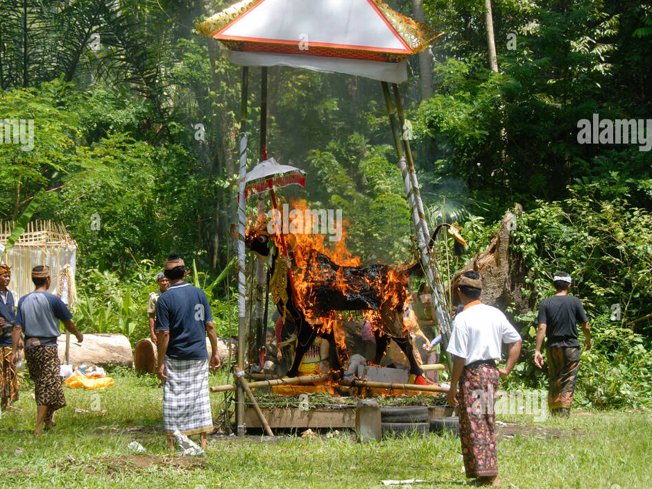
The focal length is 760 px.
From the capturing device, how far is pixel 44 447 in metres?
8.03

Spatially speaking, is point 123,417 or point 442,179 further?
point 442,179

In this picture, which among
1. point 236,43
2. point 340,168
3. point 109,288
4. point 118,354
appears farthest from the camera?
point 340,168

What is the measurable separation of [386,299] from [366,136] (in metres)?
15.1

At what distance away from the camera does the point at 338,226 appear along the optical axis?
43.7 feet

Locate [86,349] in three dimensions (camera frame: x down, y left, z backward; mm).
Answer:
(1987, 4548, -14216)

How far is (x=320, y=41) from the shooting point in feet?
30.0

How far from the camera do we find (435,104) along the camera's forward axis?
61.3 ft

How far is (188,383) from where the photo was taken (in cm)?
803

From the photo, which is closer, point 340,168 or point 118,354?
point 118,354

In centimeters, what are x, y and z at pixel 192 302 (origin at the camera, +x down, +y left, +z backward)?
(62, 143, -807)

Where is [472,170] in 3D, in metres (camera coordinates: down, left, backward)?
(-1.82, -3.62, -18.87)

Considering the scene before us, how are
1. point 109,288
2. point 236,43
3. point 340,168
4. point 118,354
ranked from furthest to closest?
point 340,168, point 109,288, point 118,354, point 236,43

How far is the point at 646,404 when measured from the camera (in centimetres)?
1204

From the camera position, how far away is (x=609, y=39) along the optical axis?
19556mm

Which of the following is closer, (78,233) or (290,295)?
(290,295)

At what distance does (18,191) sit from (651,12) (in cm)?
1504

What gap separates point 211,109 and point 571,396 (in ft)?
56.1

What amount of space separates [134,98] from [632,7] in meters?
16.4

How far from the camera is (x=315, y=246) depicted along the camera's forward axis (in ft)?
34.3

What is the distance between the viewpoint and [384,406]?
9.54m

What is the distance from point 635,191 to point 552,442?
8544 millimetres

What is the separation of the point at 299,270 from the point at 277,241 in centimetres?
51
